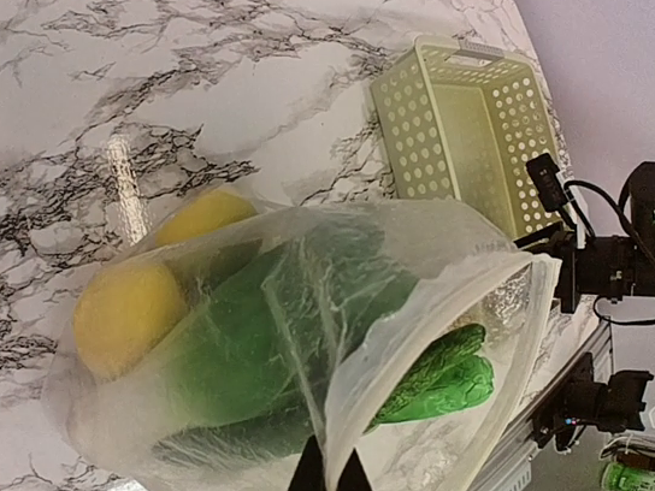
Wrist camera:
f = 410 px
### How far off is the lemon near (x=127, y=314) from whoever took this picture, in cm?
20.6 centimeters or so.

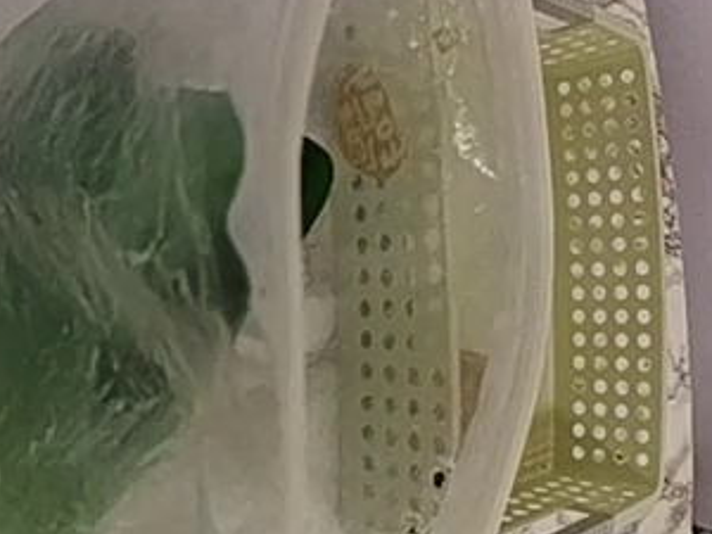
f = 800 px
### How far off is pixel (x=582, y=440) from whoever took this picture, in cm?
50.9 centimeters or so.

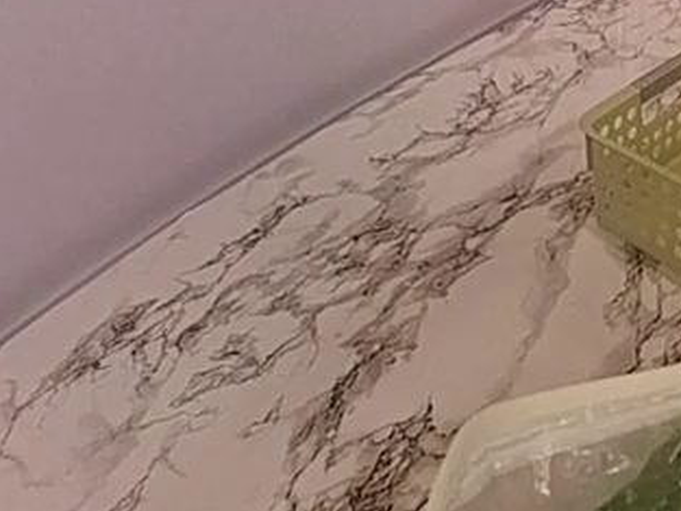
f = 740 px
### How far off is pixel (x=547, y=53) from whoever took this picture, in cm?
66.2 centimeters or so.

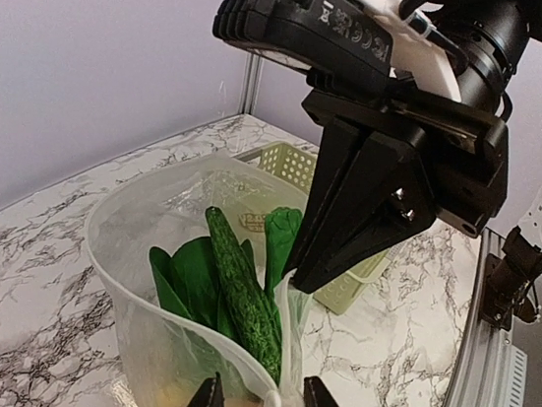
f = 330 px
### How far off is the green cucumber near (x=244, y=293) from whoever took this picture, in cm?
20.9 centimeters or so.

